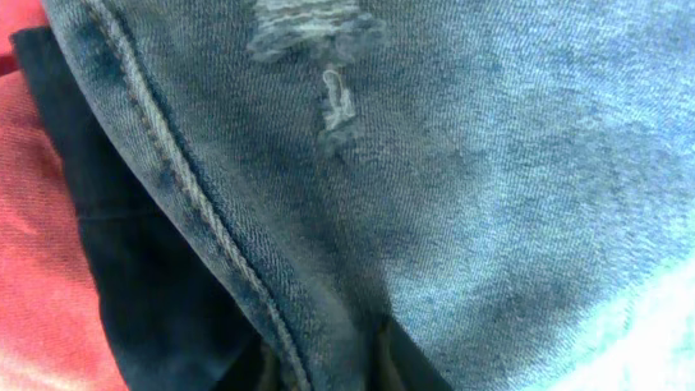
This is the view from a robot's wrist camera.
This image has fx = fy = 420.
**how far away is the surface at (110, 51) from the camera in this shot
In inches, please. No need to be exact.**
approx. 3 inches

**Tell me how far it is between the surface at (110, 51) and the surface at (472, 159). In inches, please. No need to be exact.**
approx. 3 inches

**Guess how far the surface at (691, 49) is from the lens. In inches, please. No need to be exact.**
approx. 5 inches

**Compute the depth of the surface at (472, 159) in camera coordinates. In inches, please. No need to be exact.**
approx. 4 inches

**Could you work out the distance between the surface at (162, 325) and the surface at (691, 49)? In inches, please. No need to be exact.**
approx. 6 inches

